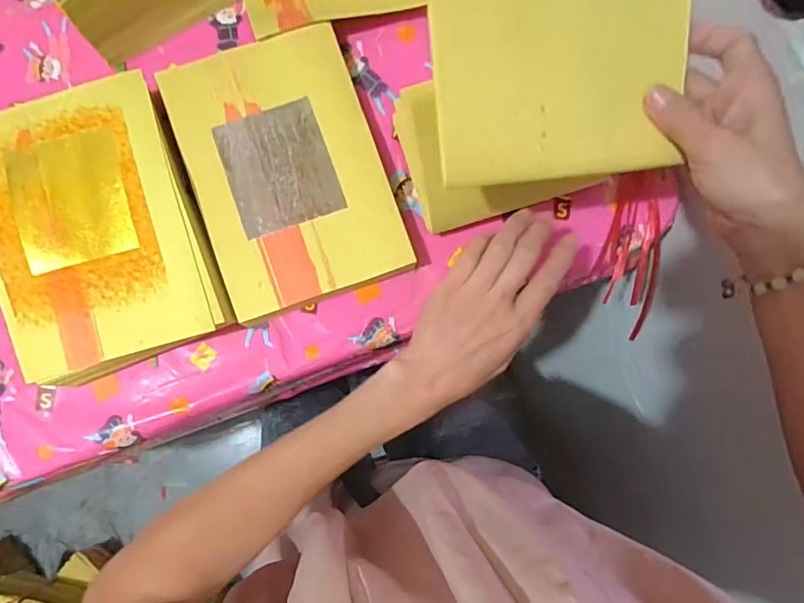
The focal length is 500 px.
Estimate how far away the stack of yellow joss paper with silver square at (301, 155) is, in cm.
44.0
